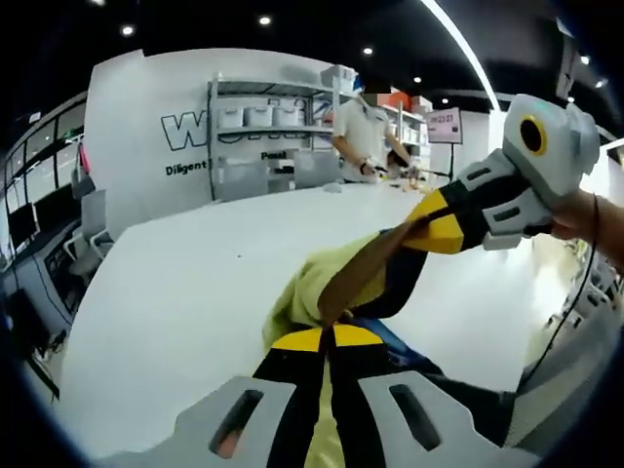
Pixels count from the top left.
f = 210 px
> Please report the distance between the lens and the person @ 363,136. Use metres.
1.369 metres from the camera.
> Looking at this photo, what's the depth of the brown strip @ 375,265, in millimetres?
I'd estimate 123 millimetres.
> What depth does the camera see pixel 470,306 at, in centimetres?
28.4 centimetres from the camera.
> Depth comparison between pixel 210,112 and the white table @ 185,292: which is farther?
I think pixel 210,112.
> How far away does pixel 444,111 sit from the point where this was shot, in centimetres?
Approximately 150.5 centimetres.
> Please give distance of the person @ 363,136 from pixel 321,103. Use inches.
Just about 79.2 inches.
